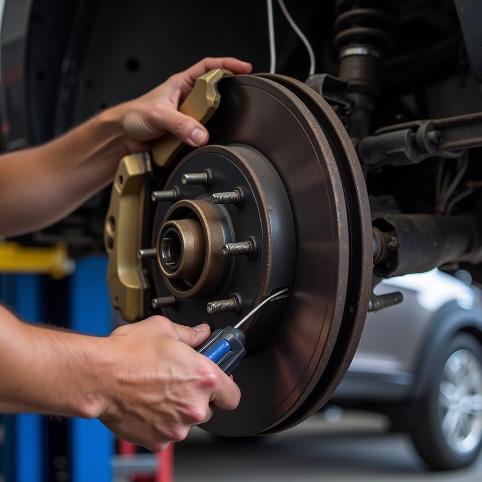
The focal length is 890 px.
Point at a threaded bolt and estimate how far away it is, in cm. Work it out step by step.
Pixel: (223, 305)
Edges: (205, 308), (239, 303)
Apparent size = √((239 − 205)² + (308 − 303)²) = 34 px
Actual size ≈ 3.0 cm
Depth = focal length × actual size / apparent size = 890 × 3.0 / 34 = 78.5 cm
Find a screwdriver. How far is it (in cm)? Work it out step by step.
Pixel: (233, 339)
Edges: (212, 361), (285, 287)
Apparent size = √((285 − 212)² + (361 − 287)²) = 104 px
Actual size ≈ 8.9 cm
Depth = focal length × actual size / apparent size = 890 × 8.9 / 104 = 76.2 cm
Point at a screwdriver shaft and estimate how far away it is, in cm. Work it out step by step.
Pixel: (261, 306)
Edges: (234, 326), (287, 287)
Apparent size = √((287 − 234)² + (326 − 287)²) = 66 px
Actual size ≈ 5.8 cm
Depth = focal length × actual size / apparent size = 890 × 5.8 / 66 = 78.2 cm
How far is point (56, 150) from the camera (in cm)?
110.0
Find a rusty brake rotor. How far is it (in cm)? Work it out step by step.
Pixel: (278, 245)
Edges: (255, 77), (281, 427)
Apparent size = √((281 − 255)² + (427 − 77)²) = 351 px
Actual size ≈ 31.8 cm
Depth = focal length × actual size / apparent size = 890 × 31.8 / 351 = 80.6 cm
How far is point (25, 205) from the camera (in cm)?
111.5
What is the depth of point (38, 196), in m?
1.107
